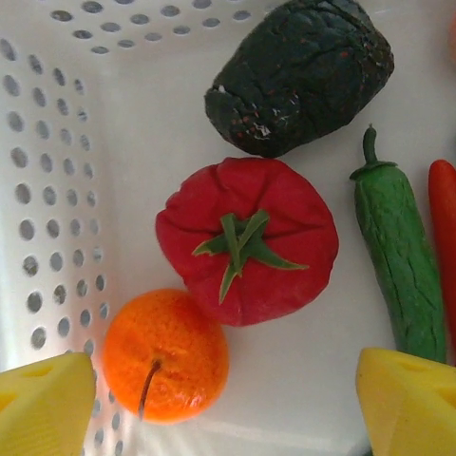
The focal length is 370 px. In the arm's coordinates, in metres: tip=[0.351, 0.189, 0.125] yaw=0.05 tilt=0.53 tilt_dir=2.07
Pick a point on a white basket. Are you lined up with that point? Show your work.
White basket: at (30, 190)
Going straight down, the gripper lands at: (257, 324)
Gap right in the image ≈ -0.091 m
Gap up in the image ≈ 0.054 m
Image right, in the arm's axes = (cos(yaw), sin(yaw)) = (cos(0.05), sin(0.05)) = (0.999, 0.050)
Image up, in the arm's axes = (-sin(yaw), cos(yaw)) = (-0.050, 0.999)
Move = gap right · image right + gap up · image up = -0.091 · (0.999, 0.050) + 0.054 · (-0.050, 0.999) = (-0.094, 0.049) m
Goal = tip + move = (0.351, 0.189) + (-0.094, 0.049) = (0.257, 0.238) m
Length of the move = √((-0.094)² + 0.049²) = 0.106 m
Lined up (within 0.02 m)? 0.106 ≥ 0.02, so no
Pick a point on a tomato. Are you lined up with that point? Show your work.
Tomato: at (246, 239)
Going straight down, the gripper lands at: (257, 324)
Gap right in the image ≈ -0.001 m
Gap up in the image ≈ 0.032 m
Image right, in the arm's axes = (cos(yaw), sin(yaw)) = (cos(0.05), sin(0.05)) = (0.999, 0.050)
Image up, in the arm's axes = (-sin(yaw), cos(yaw)) = (-0.050, 0.999)
Move = gap right · image right + gap up · image up = -0.001 · (0.999, 0.050) + 0.032 · (-0.050, 0.999) = (-0.003, 0.032) m
Goal = tip + move = (0.351, 0.189) + (-0.003, 0.032) = (0.348, 0.221) m
Length of the move = √((-0.003)² + 0.032²) = 0.032 m
Lined up (within 0.02 m)? 0.032 ≥ 0.02, so no
